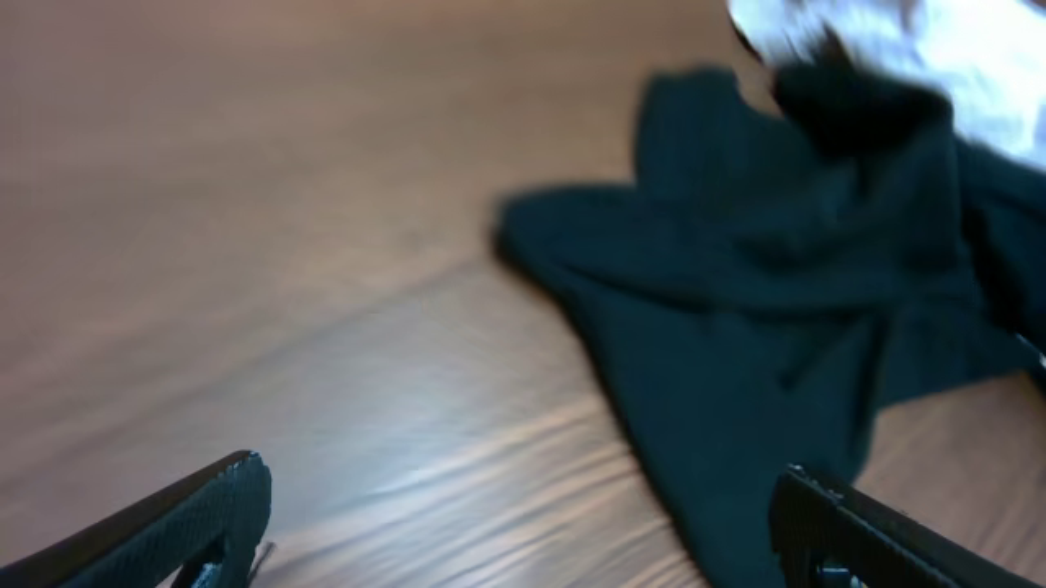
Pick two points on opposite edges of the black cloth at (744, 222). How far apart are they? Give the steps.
Actual span ≈ 26.3 cm
Endpoints: (644, 104), (894, 401)
Span in pixels = √((894 − 644)² + (401 − 104)²) = 388 px
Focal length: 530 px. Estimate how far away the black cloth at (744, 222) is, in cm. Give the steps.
Distance = focal length × actual span / span in pixels = 530 × 26.3 / 388 = 35.9 cm
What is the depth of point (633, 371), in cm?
28.3
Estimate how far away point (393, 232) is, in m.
0.297
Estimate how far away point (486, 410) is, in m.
0.260
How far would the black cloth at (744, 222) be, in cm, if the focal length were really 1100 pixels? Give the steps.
Distance = focal length × actual span / span in pixels = 1100 × 26.3 / 388 = 74.6 cm
